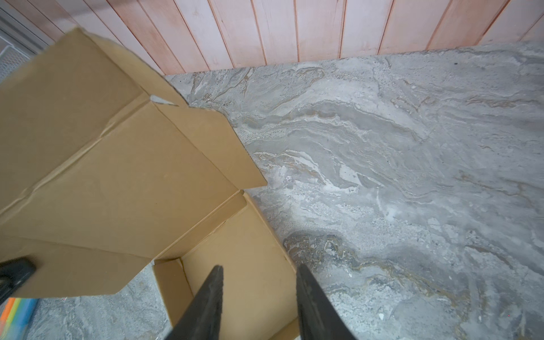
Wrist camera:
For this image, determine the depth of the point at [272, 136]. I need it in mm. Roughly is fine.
340 mm.

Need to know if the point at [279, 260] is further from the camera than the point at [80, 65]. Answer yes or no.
Yes.

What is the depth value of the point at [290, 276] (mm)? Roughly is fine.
254 mm.

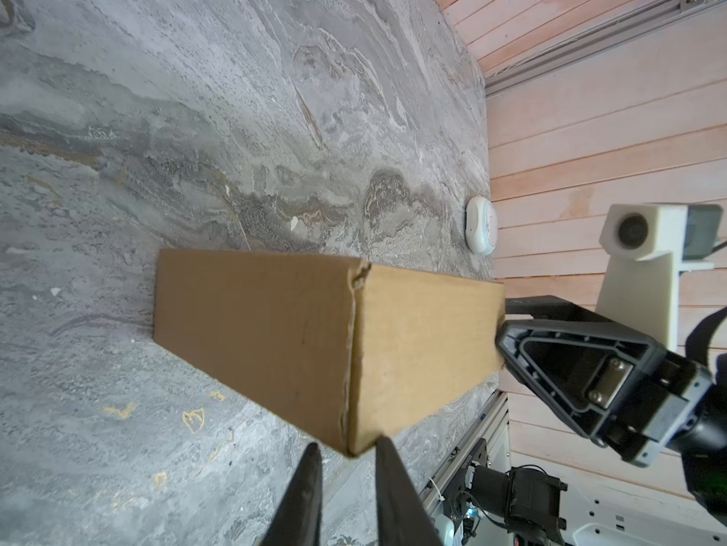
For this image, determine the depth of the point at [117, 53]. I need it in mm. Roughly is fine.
168 mm.

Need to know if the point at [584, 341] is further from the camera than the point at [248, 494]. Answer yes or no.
No.

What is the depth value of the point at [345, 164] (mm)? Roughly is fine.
323 mm.

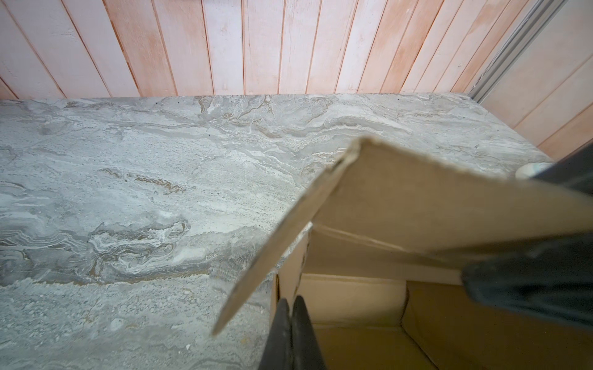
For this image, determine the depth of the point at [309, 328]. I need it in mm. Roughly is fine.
74 mm.

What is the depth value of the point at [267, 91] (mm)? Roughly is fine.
476 mm.

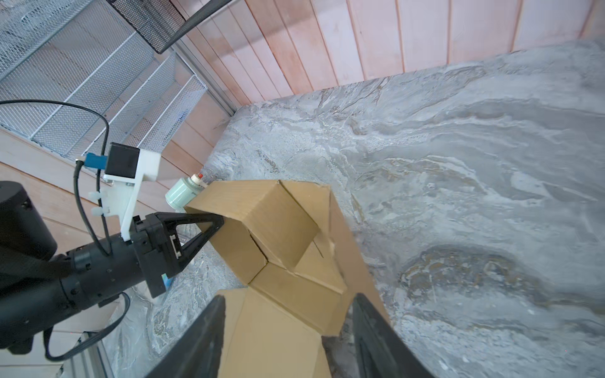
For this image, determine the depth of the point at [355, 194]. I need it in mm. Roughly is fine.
335 mm.

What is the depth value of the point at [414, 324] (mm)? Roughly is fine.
224 mm.

